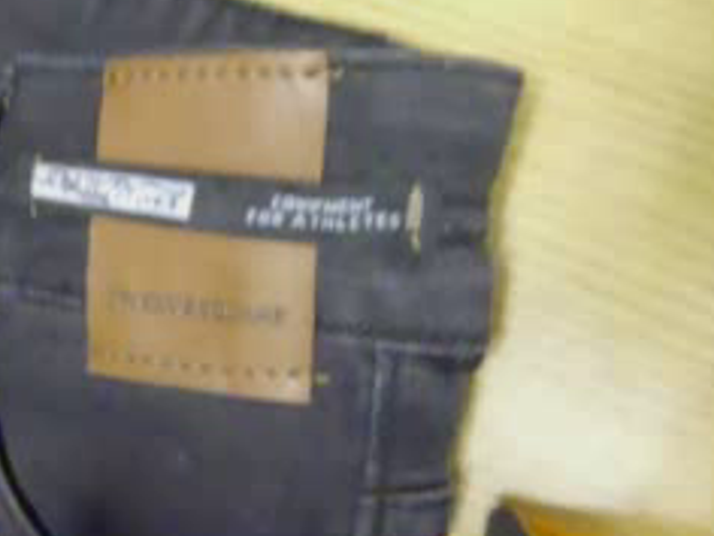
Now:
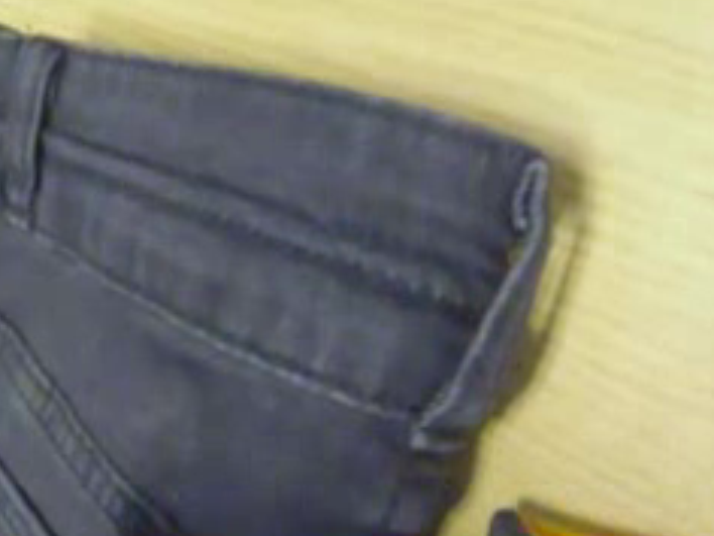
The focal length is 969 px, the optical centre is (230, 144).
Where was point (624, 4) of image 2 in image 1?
out of view
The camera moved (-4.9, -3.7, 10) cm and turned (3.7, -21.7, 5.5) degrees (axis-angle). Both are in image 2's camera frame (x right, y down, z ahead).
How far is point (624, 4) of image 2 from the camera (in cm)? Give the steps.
Match in image 1: out of view, so can't triangulate
Estimated depth ≈ 13.5 cm
